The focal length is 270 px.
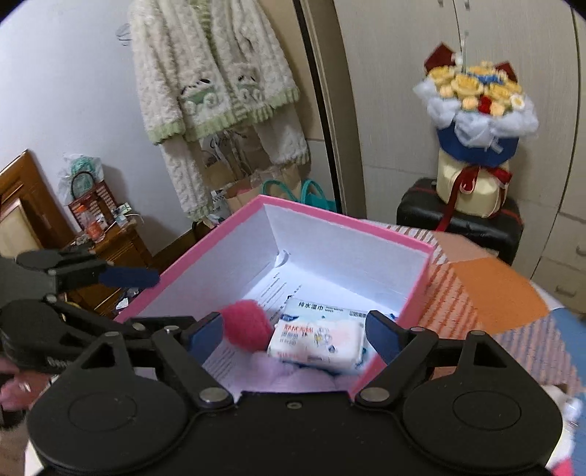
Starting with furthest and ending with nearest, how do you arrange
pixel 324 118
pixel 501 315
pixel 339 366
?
pixel 324 118
pixel 501 315
pixel 339 366

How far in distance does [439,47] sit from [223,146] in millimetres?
1186

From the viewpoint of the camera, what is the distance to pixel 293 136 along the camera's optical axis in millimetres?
1060

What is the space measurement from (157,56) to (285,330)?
0.848 meters

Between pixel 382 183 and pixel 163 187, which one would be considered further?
pixel 163 187

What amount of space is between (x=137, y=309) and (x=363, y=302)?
0.239 m

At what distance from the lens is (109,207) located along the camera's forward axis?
1013mm

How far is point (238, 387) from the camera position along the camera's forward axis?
253 millimetres

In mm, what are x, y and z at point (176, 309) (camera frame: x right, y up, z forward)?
(-123, -58, 267)

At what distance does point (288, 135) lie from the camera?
41.32 inches

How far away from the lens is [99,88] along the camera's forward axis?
2.890 feet

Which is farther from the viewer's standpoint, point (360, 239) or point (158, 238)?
point (158, 238)

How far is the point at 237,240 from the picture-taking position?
1.007ft

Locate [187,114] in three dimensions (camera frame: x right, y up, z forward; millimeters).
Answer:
(-333, 444, 735)

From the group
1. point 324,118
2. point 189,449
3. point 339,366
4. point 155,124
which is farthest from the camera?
point 155,124

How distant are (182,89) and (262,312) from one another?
0.767m

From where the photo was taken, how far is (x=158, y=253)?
1.480 meters

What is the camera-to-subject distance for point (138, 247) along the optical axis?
1034mm

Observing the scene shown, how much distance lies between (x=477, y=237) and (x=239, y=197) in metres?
0.824

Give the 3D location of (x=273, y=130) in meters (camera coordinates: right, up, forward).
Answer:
(-0.082, 0.505, 1.024)

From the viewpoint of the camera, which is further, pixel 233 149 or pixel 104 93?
pixel 233 149

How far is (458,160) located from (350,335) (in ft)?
1.533

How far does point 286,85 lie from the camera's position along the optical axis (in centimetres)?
82.9
